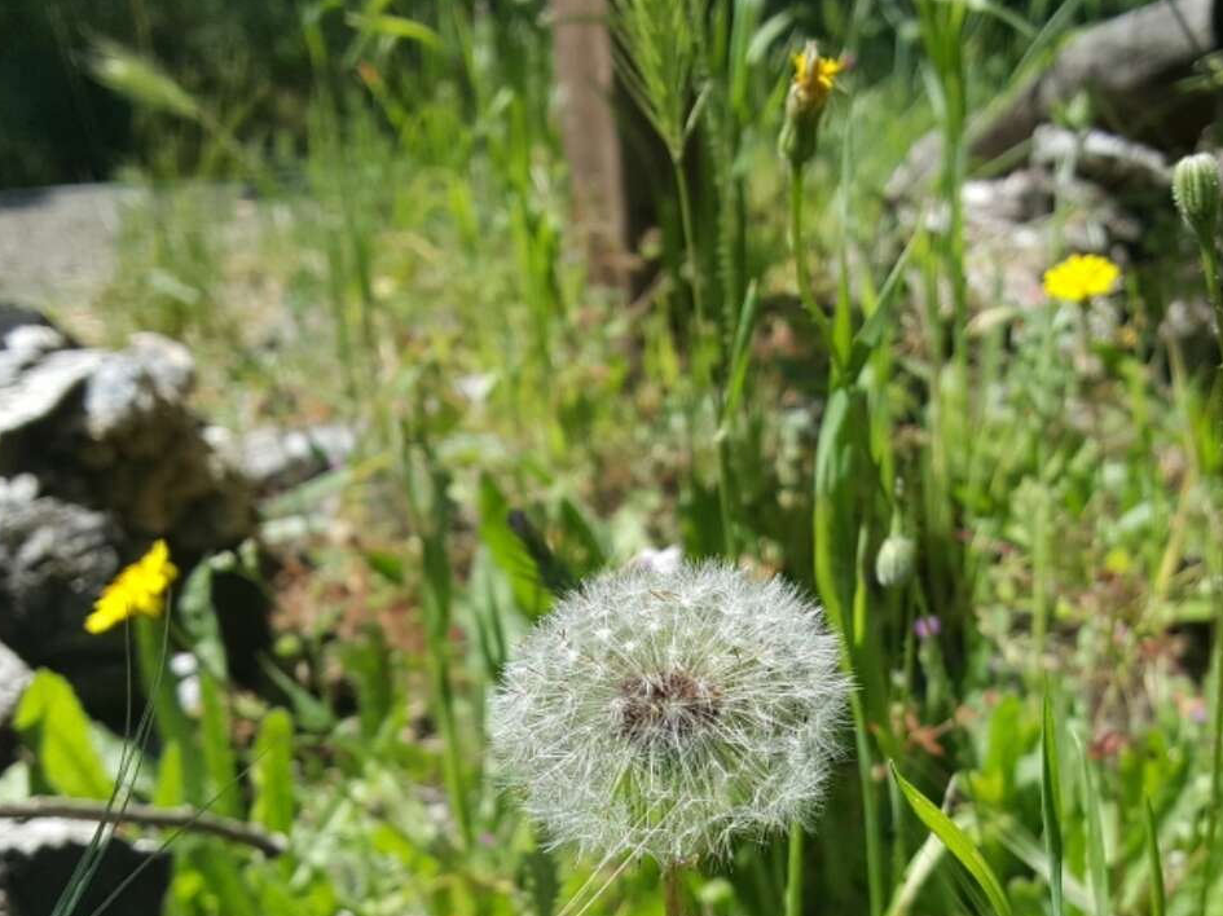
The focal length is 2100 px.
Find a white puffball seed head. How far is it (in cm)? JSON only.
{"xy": [671, 713], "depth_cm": 29.4}
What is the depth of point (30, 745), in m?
0.578
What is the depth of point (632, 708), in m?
0.296
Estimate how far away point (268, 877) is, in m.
0.571
